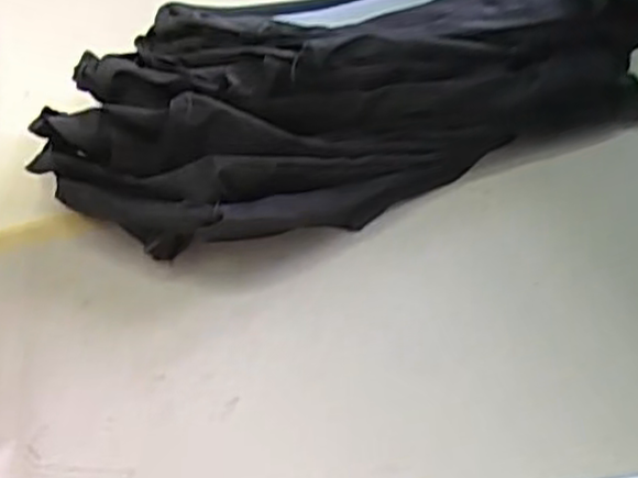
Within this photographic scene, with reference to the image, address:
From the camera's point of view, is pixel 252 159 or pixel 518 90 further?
pixel 518 90

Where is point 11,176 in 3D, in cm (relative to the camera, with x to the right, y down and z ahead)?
(-13.9, -2.8, 35.0)

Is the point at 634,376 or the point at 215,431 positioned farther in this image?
the point at 634,376

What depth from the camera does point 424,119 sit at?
333mm

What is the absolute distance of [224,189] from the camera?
0.29 metres

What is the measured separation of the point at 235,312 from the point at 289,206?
4.6 centimetres

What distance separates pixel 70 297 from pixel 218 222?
0.07 metres

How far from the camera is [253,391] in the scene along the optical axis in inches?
10.69

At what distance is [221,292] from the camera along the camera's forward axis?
0.31 metres

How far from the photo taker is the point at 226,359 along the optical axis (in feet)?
0.93

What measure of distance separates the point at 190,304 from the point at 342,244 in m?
0.07

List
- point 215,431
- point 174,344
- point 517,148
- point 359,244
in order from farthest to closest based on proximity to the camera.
point 517,148, point 359,244, point 174,344, point 215,431

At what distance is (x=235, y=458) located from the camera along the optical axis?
9.91 inches

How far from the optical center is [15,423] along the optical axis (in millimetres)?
264

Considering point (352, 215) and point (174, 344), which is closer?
point (174, 344)

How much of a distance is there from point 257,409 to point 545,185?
169mm

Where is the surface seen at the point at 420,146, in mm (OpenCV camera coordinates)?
(43, -40, 337)

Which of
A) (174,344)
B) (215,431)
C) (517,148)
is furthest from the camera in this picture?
(517,148)

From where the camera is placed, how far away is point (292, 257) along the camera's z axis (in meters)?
0.32

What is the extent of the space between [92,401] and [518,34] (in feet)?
0.77

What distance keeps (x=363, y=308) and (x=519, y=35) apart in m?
0.15

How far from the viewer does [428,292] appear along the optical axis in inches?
12.14

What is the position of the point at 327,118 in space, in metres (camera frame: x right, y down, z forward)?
(0.003, -0.049, 0.319)
